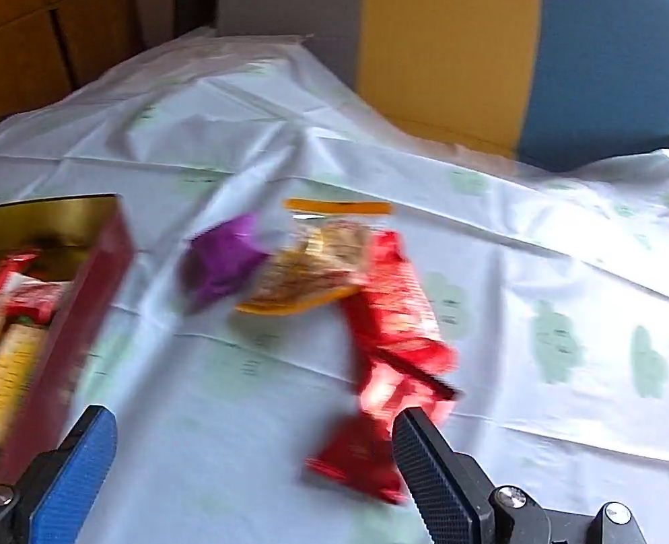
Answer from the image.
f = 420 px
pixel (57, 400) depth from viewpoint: 18 centimeters
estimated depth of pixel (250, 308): 25 centimeters
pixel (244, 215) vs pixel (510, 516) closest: pixel (510, 516)
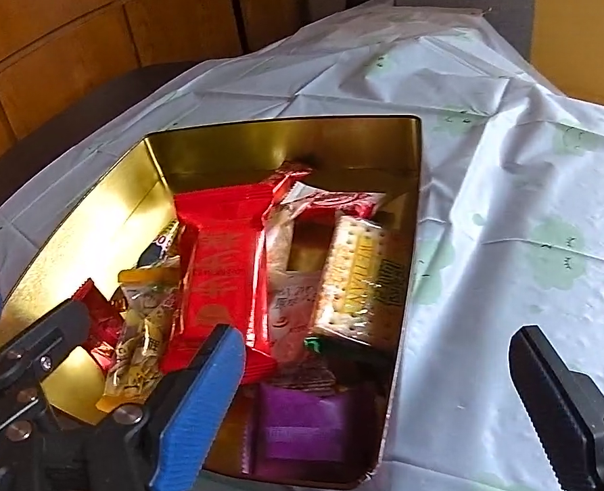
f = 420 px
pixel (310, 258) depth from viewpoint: 29 centimeters
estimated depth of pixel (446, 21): 70 centimeters
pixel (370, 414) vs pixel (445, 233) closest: pixel (370, 414)
